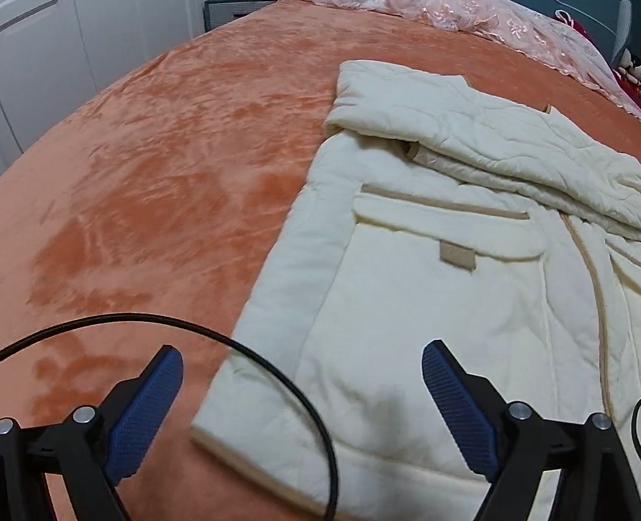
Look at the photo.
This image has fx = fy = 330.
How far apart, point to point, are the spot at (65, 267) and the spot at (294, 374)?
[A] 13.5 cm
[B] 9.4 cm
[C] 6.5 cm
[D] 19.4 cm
D
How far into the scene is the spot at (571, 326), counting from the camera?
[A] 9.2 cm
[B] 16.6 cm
B
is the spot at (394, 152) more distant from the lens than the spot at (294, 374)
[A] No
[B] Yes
B
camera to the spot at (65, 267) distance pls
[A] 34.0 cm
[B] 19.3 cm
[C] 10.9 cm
B
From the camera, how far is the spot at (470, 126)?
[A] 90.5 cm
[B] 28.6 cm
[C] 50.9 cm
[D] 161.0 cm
B
